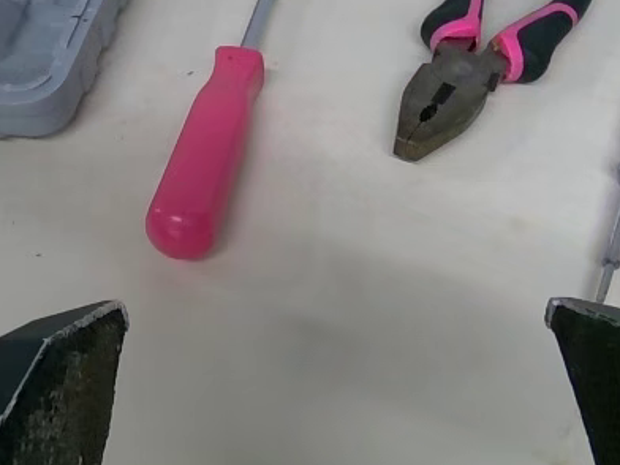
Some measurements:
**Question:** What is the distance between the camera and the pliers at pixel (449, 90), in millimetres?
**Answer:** 226 millimetres from the camera.

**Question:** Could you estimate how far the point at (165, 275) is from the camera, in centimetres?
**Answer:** The camera is 18.8 centimetres from the point at (165, 275).

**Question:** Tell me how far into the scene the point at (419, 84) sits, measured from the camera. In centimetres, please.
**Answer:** Somewhere near 22.9 centimetres.

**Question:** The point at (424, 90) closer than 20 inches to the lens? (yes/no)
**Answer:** yes

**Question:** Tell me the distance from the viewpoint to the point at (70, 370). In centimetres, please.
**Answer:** 7.4 centimetres, roughly.

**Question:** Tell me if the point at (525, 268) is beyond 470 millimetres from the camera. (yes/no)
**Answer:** no

